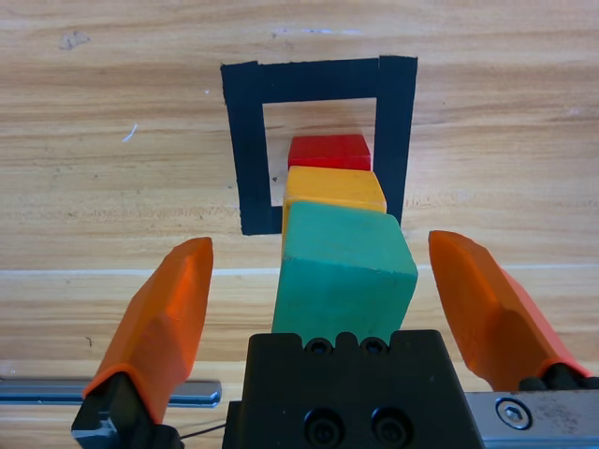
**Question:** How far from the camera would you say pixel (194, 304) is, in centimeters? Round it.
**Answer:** 11 centimeters.

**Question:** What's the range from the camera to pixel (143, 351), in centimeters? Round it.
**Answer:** 9 centimeters.

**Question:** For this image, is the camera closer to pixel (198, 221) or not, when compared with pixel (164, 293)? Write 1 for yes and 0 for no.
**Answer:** 0

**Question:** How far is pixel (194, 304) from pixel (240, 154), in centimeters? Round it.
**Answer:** 12 centimeters.

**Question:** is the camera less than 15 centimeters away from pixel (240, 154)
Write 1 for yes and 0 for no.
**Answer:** 0

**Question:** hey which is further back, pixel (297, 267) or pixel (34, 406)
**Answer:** Pixel (34, 406).

